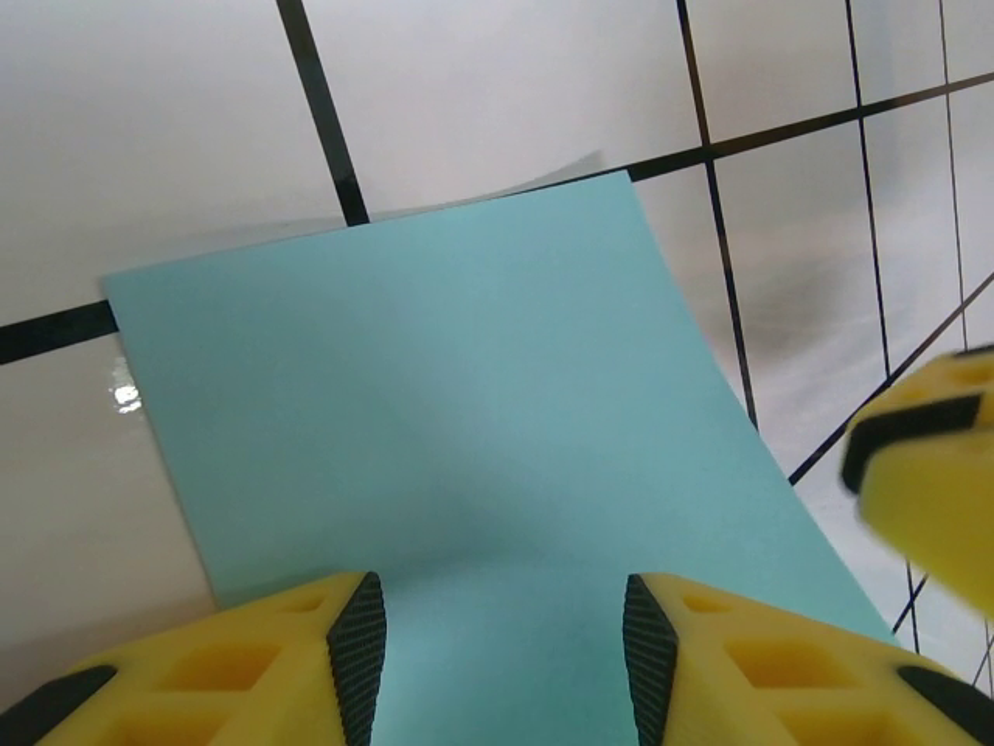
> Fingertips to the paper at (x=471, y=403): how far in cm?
3.3
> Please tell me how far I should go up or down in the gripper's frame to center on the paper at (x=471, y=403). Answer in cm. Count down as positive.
-2.0
